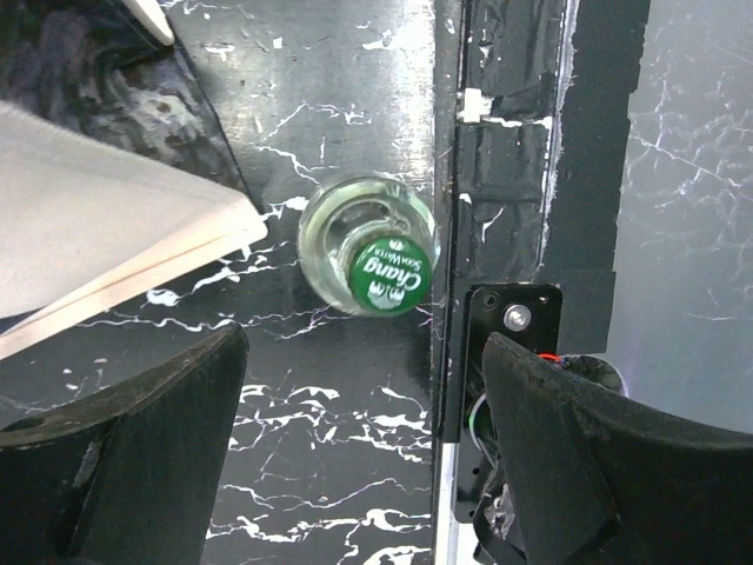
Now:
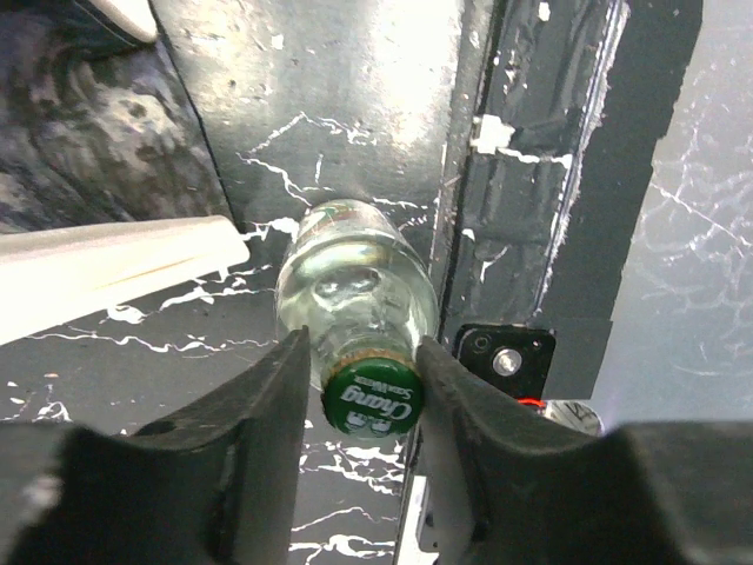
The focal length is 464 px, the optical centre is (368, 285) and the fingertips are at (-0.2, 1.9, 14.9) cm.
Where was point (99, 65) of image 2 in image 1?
[129, 73]
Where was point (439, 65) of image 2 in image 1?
[419, 47]
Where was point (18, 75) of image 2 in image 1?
[68, 74]
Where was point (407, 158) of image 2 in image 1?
[400, 133]
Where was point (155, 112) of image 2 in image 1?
[178, 108]
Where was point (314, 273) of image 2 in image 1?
[328, 212]
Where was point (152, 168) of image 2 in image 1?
[179, 155]
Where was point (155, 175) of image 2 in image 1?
[182, 161]
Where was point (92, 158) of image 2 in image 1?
[130, 144]
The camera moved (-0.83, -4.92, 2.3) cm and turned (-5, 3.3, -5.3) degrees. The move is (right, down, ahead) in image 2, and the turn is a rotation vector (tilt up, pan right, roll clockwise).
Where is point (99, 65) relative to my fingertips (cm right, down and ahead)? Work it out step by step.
Same point in image 1: (129, 73)
Lens distortion: small
Without the rotation = (129, 73) rotated by (5, -3.3, 5.3) degrees = (106, -11)
Shift in y = -11 − 65 = -76 px
Pixels from centre = -11 − 285 = -296 px
Depth = (focal length × move down − pixels from centre × move ahead) ÷ shift = (464 × (-4.92) − (-296) × 2.3) ÷ (-76) = (-2282.88 − (-680.8)) ÷ (-76) = -1602.08 ÷ (-76) = 21.1 cm
Right of the camera ≈ -12.4 cm
Down from the camera ≈ -10.2 cm
Offset = (right, down, depth) − fingertips = (-12.4, -10.2, 21.1) − (-0.2, 1.9, 14.9) = (-12.2, -12.1, 6.2) cm
Is that point where the fingertips would close? no
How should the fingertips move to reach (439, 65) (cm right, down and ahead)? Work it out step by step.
Same point in image 1: (419, 47)
Lens distortion: small
Without the rotation = (419, 47) rotated by (5, -3.3, 5.3) degrees = (419, 0)
Shift in y = 0 − 65 = -65 px
Pixels from centre = 0 − 285 = -285 px
Depth = (focal length × move down − pixels from centre × move ahead) ÷ shift = (464 × (-4.92) − (-285) × 2.3) ÷ (-65) = (-2282.88 − (-655.5)) ÷ (-65) = -1627.38 ÷ (-65) = 25.0 cm
Right of the camera = (x − centre x) × depth ÷ focal length = (439 − 368) × 25.0 ÷ 464 = 3.8 cm
Down from the camera = (y − centre y) × depth ÷ focal length = (65 − 285) × 25.0 ÷ 464 = -11.9 cm
Offset = (right, down, depth) − fingertips = (3.8, -11.9, 25.0) − (-0.2, 1.9, 14.9) = (4.0, -13.8, 10.1) cm
Is that point where the fingertips would close? no
